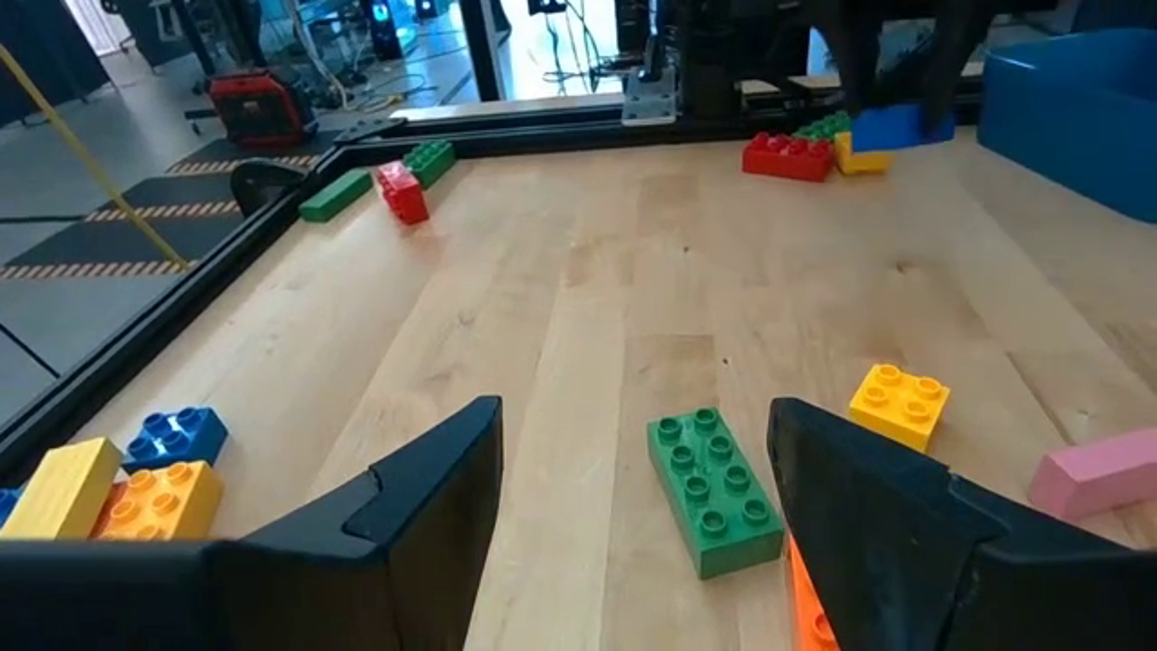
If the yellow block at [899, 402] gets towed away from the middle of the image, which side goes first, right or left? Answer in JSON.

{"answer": "right"}

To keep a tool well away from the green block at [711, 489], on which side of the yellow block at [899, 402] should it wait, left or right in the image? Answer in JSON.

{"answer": "right"}

